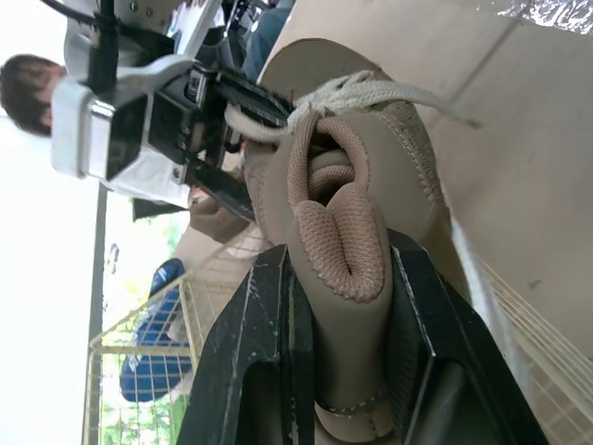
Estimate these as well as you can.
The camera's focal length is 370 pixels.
Distance (the surface at [185, 145], the surface at [523, 36]) (cm): 28.3
point-to-point distance the surface at [136, 202]–the surface at [341, 406] (cm): 103.1
depth to the surface at [185, 145] (cm): 19.7
3D distance between the heel collar at [343, 241] and the surface at [498, 81] (cm): 30.3
the surface at [536, 115] to the surface at [406, 293] dist (cm): 27.9
measured depth of the surface at [406, 293] (cm): 6.4
lens-to-heel collar at [343, 241] distance (cm): 7.4
